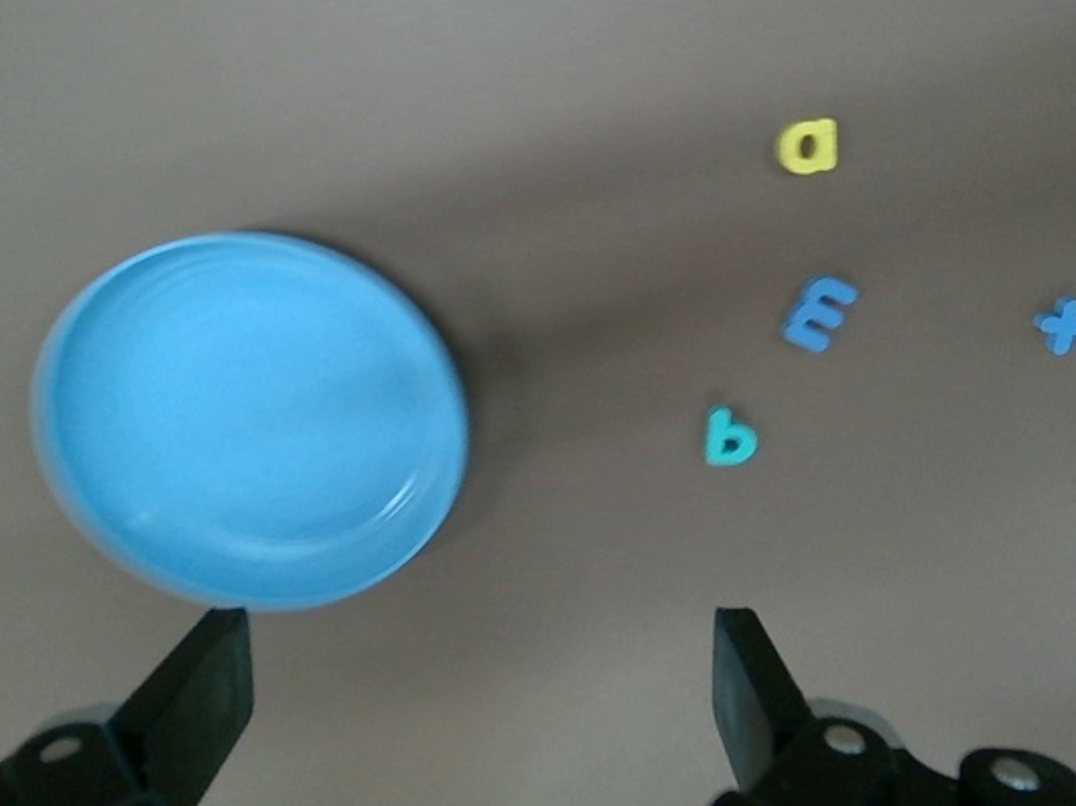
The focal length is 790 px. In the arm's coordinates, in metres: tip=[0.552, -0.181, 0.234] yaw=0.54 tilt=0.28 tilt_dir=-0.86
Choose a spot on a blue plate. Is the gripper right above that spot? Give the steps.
Blue plate: pixel (250, 421)
Where the gripper would land: (488, 287)
Error right in the picture: about -0.121 m
Error up in the picture: about -0.063 m
Picture right, in the arm's axes = (cos(yaw), sin(yaw)) = (cos(0.54), sin(0.54)) = (0.858, 0.514)
Picture up, in the arm's axes = (-sin(yaw), cos(yaw)) = (-0.514, 0.858)
Move = error right * picture right + error up * picture up = -0.121 * (0.858, 0.514) + (-0.063) * (-0.514, 0.858) = (-0.071, -0.116) m
New position = tip + move = (0.552, -0.181) + (-0.071, -0.116) = (0.481, -0.297) m
Length of the move = sqrt((-0.071)^2 + (-0.116)^2) = 0.136 m
Lined up (within 0.02 m)? 0.136 >= 0.02, so no
